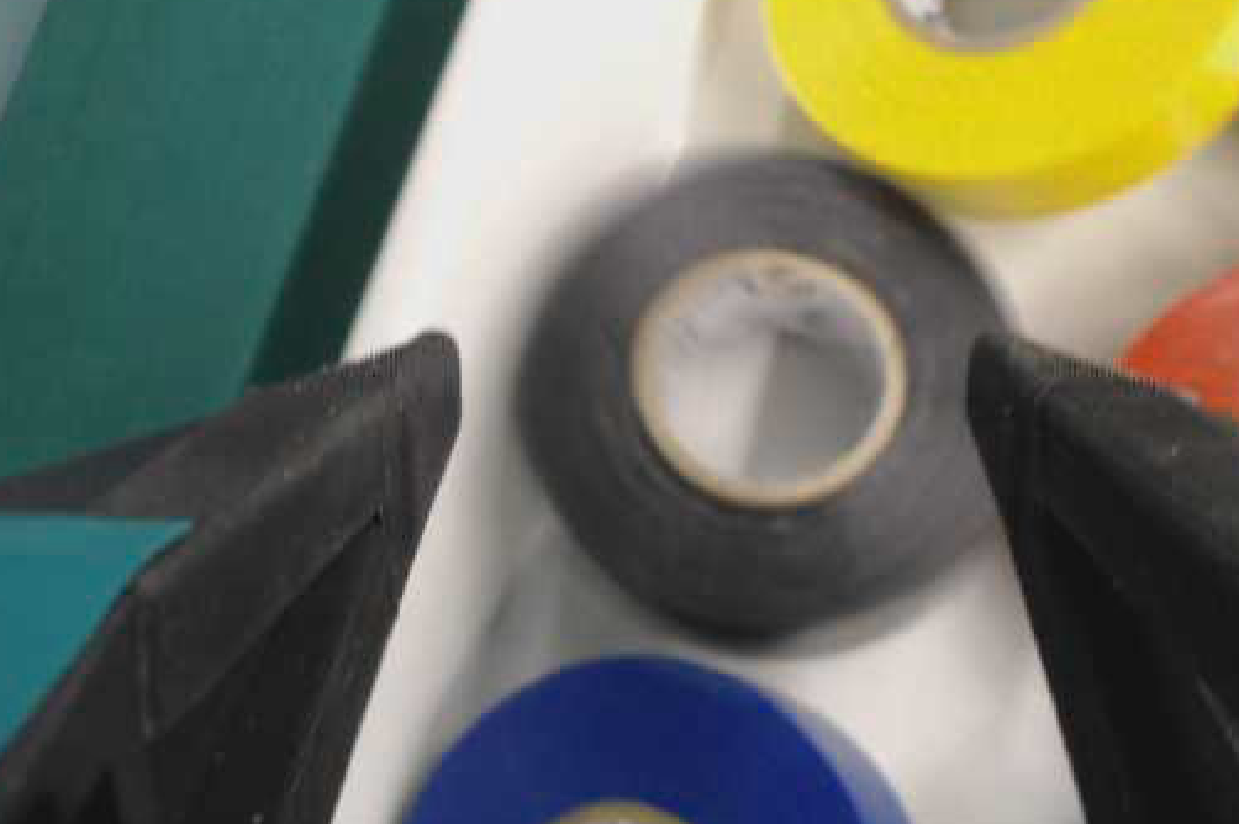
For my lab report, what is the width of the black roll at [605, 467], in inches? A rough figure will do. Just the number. 3
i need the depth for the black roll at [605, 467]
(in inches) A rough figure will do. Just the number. 9
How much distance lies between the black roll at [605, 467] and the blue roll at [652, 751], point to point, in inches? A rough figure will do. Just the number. 2
